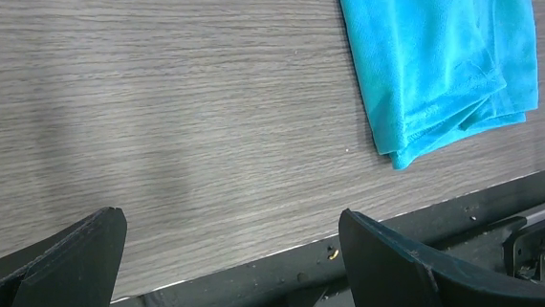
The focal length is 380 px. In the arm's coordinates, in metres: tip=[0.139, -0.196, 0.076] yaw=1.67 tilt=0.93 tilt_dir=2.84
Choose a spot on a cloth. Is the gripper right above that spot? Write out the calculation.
Cloth: at (440, 17)
Where the gripper would land: (178, 203)
Offset right in the image ≈ 0.189 m
Offset up in the image ≈ 0.125 m
Image right, in the arm's axes = (cos(yaw), sin(yaw)) = (cos(1.67), sin(1.67)) = (-0.099, 0.995)
Image up, in the arm's axes = (-sin(yaw), cos(yaw)) = (-0.995, -0.099)
Move = offset right × image right + offset up × image up = 0.189 × (-0.099, 0.995) + 0.125 × (-0.995, -0.099) = (-0.143, 0.176) m
Target = tip + move = (0.139, -0.196) + (-0.143, 0.176) = (-0.004, -0.020) m
Length of the move = √((-0.143)² + 0.176²) = 0.227 m
Lined up (within 0.02 m)? 0.227 ≥ 0.02, so no
